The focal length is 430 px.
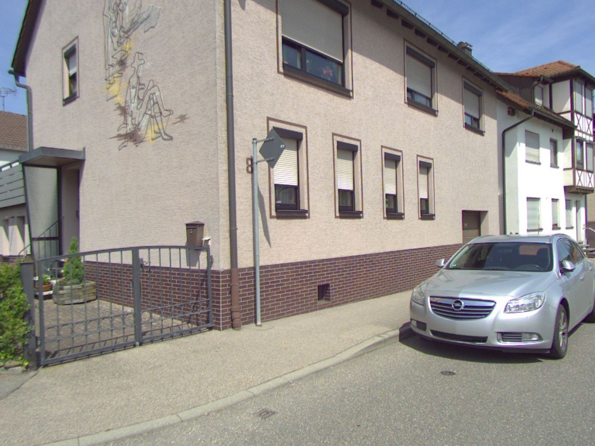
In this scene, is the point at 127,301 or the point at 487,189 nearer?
the point at 127,301

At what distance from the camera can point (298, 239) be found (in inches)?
295

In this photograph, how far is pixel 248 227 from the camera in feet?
21.7

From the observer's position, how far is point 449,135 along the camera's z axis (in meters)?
12.6

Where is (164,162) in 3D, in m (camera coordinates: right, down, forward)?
(-2.24, -0.99, 7.15)

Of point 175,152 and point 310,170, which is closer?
point 175,152

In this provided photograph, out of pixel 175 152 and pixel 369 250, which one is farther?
pixel 369 250

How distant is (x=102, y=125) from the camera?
28.5ft

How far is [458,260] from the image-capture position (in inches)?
273

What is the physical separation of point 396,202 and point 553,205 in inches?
563

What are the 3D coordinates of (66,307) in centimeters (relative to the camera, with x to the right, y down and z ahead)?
(-439, 154, 793)

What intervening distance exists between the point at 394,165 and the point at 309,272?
13.2 feet

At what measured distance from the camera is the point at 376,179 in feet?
31.1

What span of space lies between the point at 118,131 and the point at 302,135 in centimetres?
363

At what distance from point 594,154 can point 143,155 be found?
2993cm

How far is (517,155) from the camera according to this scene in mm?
18468

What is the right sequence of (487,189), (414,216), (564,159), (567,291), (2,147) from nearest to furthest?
(567,291)
(414,216)
(487,189)
(2,147)
(564,159)

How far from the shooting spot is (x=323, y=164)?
8.06 m

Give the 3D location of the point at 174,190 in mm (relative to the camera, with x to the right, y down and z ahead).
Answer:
(-2023, -508, 6965)

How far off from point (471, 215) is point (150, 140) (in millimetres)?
11125

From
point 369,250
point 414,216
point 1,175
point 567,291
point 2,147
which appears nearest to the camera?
point 567,291

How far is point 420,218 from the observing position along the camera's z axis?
11077mm

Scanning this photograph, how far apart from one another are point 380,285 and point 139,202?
5.27 meters
